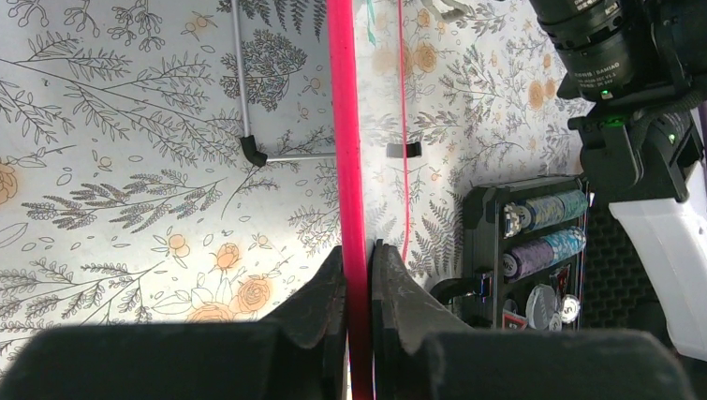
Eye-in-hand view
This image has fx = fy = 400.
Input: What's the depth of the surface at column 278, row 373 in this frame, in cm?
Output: 3.5 centimetres.
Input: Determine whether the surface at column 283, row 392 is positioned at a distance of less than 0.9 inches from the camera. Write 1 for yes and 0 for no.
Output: 0
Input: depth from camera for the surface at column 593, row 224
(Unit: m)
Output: 0.566 metres.
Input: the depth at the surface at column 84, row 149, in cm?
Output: 24.7 centimetres.
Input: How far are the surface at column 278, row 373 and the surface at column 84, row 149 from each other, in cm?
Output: 26.6 centimetres.
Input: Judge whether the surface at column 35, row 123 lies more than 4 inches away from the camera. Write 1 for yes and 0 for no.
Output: 1
